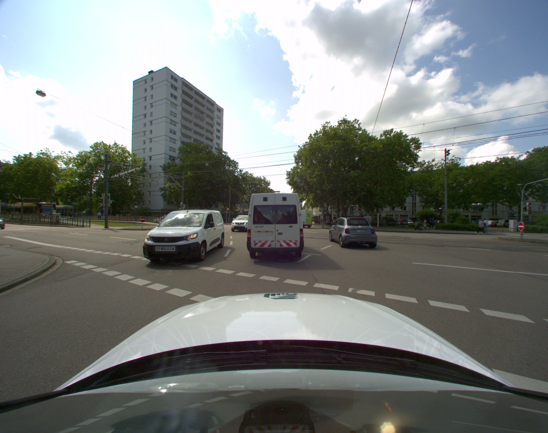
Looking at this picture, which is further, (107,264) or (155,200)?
(155,200)

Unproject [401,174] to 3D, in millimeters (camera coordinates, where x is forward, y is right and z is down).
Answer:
(30381, 18260, -5909)

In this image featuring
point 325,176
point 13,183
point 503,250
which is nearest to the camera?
point 503,250

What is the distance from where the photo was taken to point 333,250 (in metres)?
8.90

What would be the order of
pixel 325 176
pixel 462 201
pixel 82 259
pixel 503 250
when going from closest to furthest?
pixel 82 259
pixel 503 250
pixel 325 176
pixel 462 201

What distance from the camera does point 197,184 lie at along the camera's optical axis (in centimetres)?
5129

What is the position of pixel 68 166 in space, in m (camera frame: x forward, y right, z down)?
(61.85, -63.13, -14.66)

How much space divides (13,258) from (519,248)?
21100 mm

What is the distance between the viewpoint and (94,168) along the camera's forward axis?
176 feet

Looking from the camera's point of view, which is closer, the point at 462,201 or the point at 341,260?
the point at 341,260

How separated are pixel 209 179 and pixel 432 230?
46191mm

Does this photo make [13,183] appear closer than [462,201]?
No

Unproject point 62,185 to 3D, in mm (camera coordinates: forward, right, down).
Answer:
(51801, -54344, -7492)

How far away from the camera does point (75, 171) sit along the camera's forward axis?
56423 mm

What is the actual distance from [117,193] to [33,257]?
5881 cm

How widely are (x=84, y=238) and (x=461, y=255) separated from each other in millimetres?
21131

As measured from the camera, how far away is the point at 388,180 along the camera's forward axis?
124 ft

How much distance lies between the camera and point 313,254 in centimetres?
785

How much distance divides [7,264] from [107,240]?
7.52 meters

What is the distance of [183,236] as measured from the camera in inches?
264

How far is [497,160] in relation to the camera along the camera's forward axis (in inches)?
1977

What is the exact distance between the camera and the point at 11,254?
304 inches

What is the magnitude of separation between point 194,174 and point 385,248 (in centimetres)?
4693
